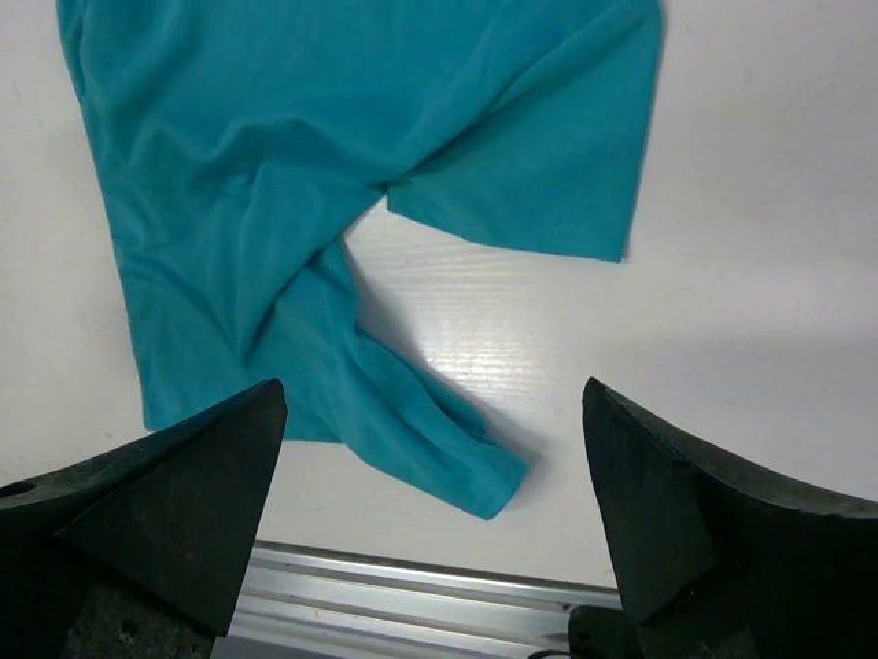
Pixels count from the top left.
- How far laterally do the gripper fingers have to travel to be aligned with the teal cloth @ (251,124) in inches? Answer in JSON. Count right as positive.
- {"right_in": -4.9}
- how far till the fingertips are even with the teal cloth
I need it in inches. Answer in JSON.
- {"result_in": 9.4}
